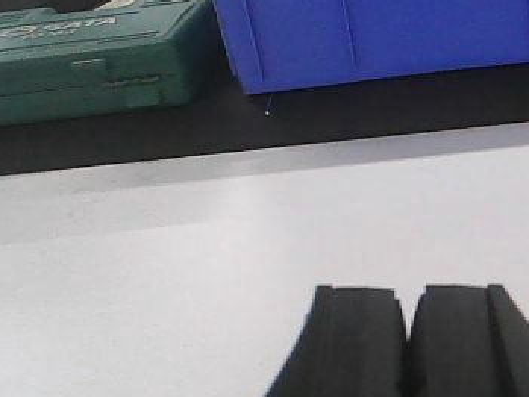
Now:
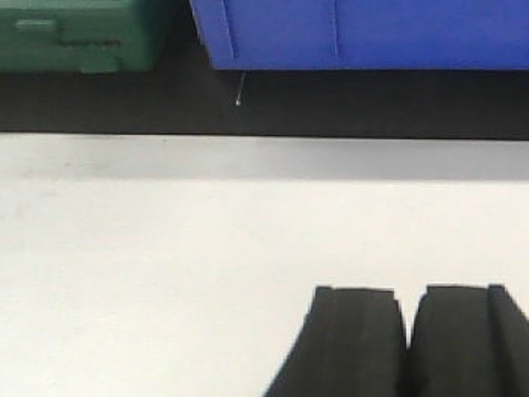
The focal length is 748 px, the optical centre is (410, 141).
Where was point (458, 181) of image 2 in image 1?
[475, 149]
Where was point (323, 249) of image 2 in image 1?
[351, 204]
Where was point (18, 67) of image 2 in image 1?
[71, 110]
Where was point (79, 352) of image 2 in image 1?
[123, 291]
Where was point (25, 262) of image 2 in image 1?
[73, 243]
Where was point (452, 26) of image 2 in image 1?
[454, 23]
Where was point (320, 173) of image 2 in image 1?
[346, 159]
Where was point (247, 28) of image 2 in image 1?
[272, 47]
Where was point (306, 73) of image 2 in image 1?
[328, 89]
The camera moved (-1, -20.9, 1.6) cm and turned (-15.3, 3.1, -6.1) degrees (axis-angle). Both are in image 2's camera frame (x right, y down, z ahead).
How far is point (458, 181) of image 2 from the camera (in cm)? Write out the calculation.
Same point in image 1: (475, 149)
Lens distortion: small
With the camera's turn undone = (475, 149) rotated by (15.3, -3.1, 6.1) degrees = (445, -49)
Disparity in y = -49 - 181 = -230 px
Pixels from centre = -49 - 141 = -190 px
Depth = (focal length × move down - pixels from centre × move ahead) / disparity = (748 × (-20.9) - (-190) × 1.6) / (-230) = (-15633.2 - (-304)) / (-230) = -15329.2 / (-230) = 66.6 cm
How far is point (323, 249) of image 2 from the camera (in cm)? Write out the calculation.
Same point in image 1: (351, 204)
Lens distortion: small
With the camera's turn undone = (351, 204) rotated by (15.3, -3.1, 6.1) degrees = (313, -6)
Disparity in y = -6 - 249 = -255 px
Pixels from centre = -6 - 141 = -147 px
Depth = (focal length × move down - pixels from centre × move ahead) / disparity = (748 × (-20.9) - (-147) × 1.6) / (-255) = (-15633.2 - (-235.2)) / (-255) = -15398 / (-255) = 60.4 cm
